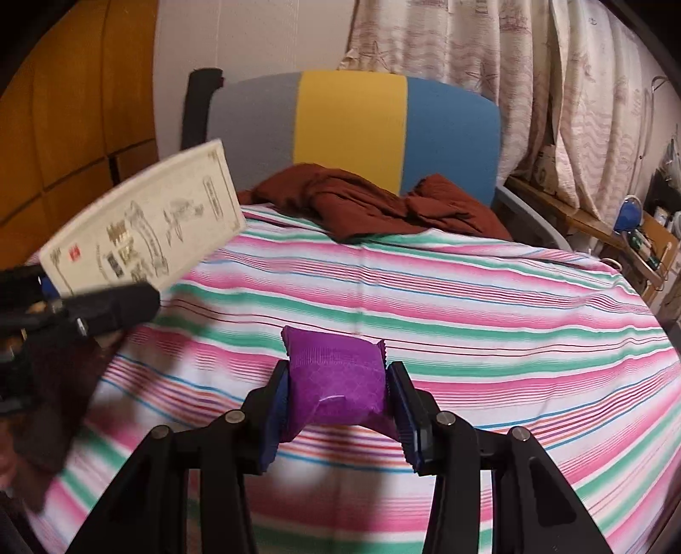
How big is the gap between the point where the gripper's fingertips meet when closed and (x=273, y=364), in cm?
7.9

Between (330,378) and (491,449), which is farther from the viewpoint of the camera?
(330,378)

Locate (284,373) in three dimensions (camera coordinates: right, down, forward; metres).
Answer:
(-0.022, 0.031, 0.105)

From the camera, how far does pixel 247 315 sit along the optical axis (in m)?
0.227

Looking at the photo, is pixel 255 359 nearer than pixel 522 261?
Yes

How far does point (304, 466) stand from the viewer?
13.2 centimetres

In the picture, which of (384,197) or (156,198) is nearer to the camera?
(156,198)

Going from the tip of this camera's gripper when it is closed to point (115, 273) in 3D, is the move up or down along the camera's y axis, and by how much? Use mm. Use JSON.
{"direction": "up", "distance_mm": 47}

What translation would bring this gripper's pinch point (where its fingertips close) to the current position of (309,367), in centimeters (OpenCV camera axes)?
(-1.3, -0.8, -2.3)

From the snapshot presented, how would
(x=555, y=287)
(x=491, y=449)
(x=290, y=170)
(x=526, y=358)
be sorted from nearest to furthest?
(x=491, y=449) → (x=526, y=358) → (x=555, y=287) → (x=290, y=170)

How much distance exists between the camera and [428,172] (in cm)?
80.7

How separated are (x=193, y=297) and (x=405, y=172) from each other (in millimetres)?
820

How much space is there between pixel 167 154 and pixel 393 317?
5.077ft

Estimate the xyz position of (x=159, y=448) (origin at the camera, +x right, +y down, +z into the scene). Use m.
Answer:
(-0.053, 0.044, 0.054)

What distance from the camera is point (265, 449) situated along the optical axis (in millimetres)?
69

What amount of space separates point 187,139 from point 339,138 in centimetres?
70.2

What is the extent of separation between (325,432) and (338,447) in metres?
0.013

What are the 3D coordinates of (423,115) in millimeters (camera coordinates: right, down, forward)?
(294, -631, 711)

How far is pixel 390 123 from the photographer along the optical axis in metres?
0.735

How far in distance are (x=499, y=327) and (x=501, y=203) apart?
0.888 meters

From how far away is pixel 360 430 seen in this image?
0.505 feet

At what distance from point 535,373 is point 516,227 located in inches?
44.05

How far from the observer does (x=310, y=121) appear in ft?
2.472

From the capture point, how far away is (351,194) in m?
0.345

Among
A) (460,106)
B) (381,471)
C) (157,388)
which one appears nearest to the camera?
(381,471)

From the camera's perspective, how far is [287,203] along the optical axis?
0.382m

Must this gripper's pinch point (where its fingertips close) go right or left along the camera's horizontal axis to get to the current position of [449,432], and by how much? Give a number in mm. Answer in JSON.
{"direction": "right", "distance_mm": 33}
